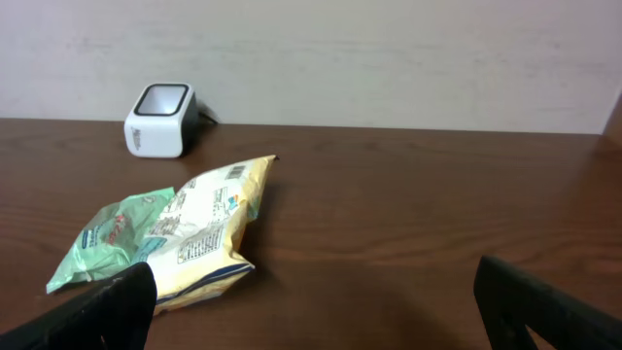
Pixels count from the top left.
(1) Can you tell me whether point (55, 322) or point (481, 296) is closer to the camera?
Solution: point (55, 322)
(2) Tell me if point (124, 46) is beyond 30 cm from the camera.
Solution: yes
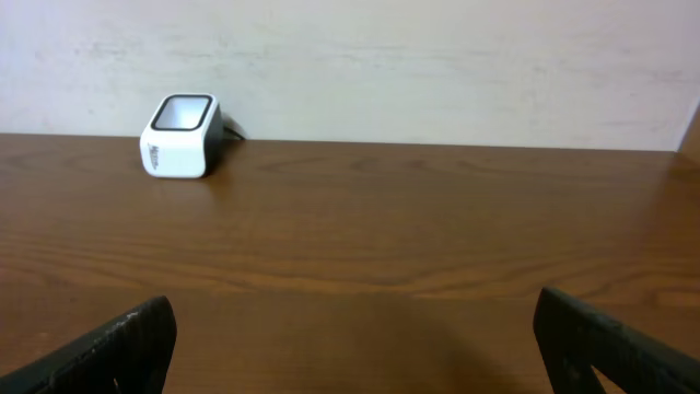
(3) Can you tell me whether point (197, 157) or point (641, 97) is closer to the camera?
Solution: point (197, 157)
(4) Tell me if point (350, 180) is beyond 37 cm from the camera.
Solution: yes
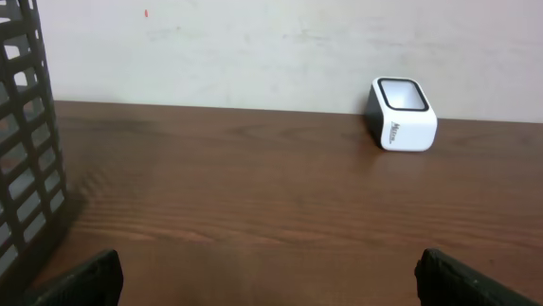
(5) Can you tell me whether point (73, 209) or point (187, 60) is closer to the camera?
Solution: point (73, 209)
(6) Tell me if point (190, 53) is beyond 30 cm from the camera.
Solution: yes
